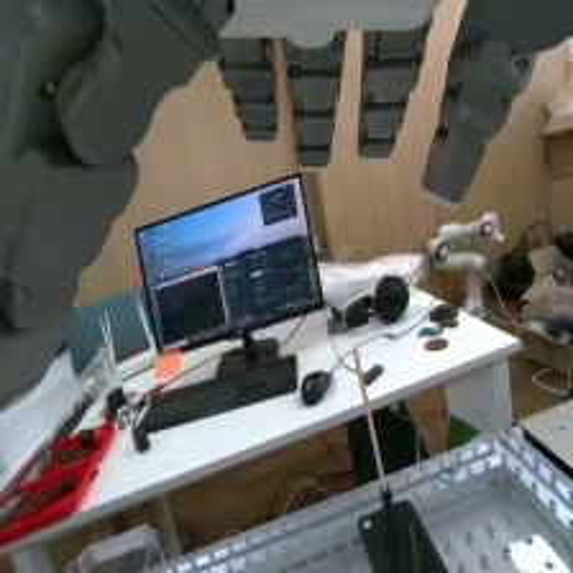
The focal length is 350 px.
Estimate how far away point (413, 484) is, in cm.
45.9
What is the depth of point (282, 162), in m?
2.764
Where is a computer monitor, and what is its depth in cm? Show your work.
Location: (244, 264)
Edge pixels: (146, 295), (317, 260)
Apparent size = sqrt((317 - 146)**2 + (295 - 260)**2) = 175 px
Actual size ~ 54.2 cm
Depth = focal length * actual size / apparent size = 350 * 54.2 / 175 = 108.4 cm
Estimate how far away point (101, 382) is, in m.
1.120
